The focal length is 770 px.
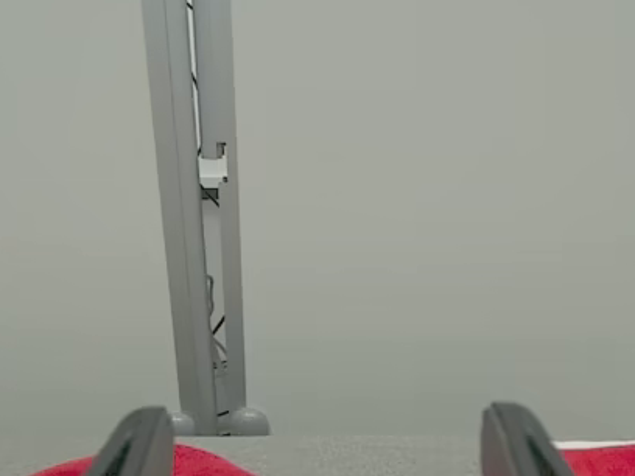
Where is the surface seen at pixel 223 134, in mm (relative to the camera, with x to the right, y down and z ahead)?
(-85, -90, 705)

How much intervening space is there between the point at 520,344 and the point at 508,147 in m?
0.19

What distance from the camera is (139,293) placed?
0.73 metres

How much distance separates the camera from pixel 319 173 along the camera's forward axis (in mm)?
714

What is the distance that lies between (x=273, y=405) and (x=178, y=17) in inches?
14.54

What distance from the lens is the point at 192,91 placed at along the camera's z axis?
699 millimetres

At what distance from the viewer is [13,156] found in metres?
0.70

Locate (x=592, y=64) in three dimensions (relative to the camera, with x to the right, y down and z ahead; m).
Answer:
(0.234, -0.146, 0.691)

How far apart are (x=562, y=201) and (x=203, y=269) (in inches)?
13.33

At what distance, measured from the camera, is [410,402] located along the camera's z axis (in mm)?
767

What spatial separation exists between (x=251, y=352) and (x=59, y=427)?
210mm

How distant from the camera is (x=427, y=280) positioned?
736 millimetres

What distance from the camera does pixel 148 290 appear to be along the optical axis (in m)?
0.73

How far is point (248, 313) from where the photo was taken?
2.445 feet

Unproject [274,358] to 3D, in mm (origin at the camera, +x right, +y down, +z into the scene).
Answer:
(-44, 120, 757)

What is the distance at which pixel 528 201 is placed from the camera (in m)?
0.72

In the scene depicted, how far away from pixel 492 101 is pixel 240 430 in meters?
0.39

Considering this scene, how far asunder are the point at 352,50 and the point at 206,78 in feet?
0.42
